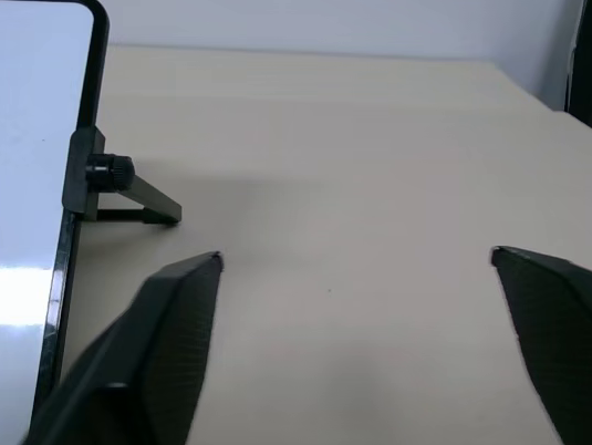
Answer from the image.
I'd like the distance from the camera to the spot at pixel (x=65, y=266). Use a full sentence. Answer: From the viewpoint of this photo, the spot at pixel (x=65, y=266) is 6.4 inches away.
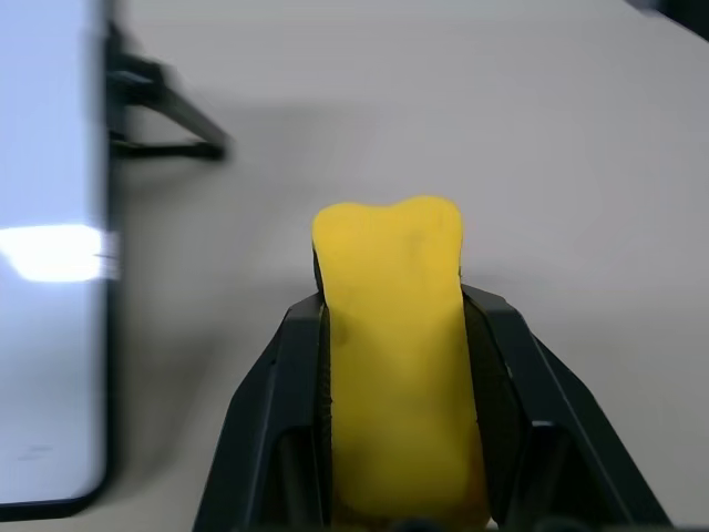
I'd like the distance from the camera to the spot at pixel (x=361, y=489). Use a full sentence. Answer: From the viewpoint of this photo, the spot at pixel (x=361, y=489) is 2.9 inches away.
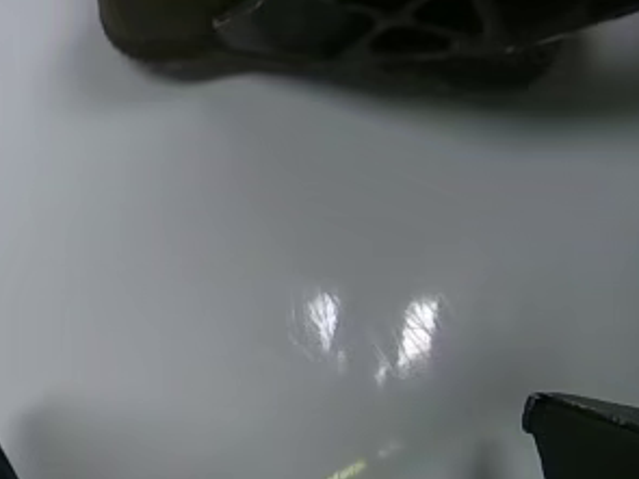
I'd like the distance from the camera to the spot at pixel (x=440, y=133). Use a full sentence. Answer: From the viewpoint of this photo, the spot at pixel (x=440, y=133) is 5.3 inches away.
